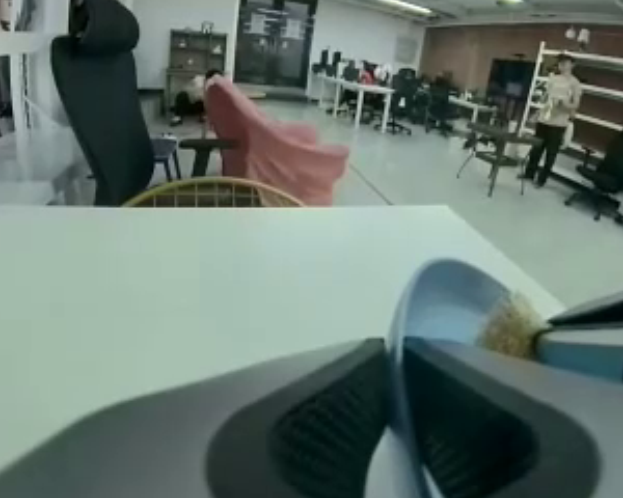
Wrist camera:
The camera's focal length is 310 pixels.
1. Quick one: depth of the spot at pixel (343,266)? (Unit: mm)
398 millimetres
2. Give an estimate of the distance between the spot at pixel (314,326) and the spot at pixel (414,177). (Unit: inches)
119.8 inches
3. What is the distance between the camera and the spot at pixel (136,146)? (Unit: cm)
105.9 centimetres
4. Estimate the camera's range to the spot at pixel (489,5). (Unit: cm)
390.8 centimetres
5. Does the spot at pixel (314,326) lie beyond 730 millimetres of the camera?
no
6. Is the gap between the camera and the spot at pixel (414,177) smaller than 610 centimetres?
yes
